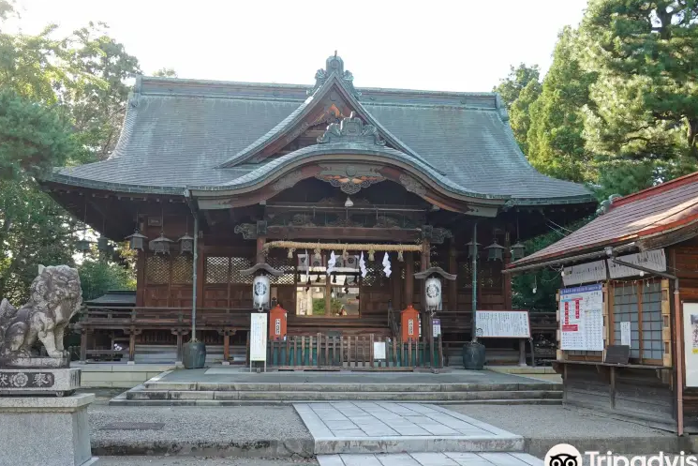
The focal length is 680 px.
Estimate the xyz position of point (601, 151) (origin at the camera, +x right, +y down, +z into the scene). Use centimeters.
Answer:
(704, -227, 1896)

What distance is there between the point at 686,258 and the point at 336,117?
1126 centimetres

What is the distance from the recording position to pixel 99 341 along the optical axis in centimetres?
1880

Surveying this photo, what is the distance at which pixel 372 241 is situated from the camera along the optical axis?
17.2 meters

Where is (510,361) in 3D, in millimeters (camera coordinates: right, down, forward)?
(4276, 3408, 18124)

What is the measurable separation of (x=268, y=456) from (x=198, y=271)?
10.5m

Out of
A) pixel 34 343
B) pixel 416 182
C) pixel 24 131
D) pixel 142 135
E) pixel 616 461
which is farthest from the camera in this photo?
pixel 142 135

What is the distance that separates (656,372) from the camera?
362 inches

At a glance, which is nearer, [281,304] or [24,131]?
[24,131]

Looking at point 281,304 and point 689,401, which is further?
point 281,304

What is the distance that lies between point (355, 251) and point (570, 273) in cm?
717

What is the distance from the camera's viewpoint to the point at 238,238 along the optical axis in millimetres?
18330

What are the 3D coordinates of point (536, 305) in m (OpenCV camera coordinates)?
(6.35, 2.45, 23.14)

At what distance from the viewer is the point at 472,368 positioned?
649 inches

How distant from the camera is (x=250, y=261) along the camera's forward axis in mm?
18456

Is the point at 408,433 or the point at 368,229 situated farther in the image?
the point at 368,229

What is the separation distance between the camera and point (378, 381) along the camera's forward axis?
13.4m

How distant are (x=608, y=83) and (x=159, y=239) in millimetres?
12502

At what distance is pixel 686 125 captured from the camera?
17.3m

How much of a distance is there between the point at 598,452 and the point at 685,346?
6.00 ft

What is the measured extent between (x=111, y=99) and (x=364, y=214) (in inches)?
995

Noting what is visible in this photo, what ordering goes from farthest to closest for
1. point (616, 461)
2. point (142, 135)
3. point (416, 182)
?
point (142, 135) → point (416, 182) → point (616, 461)

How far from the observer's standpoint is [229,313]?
17403 mm
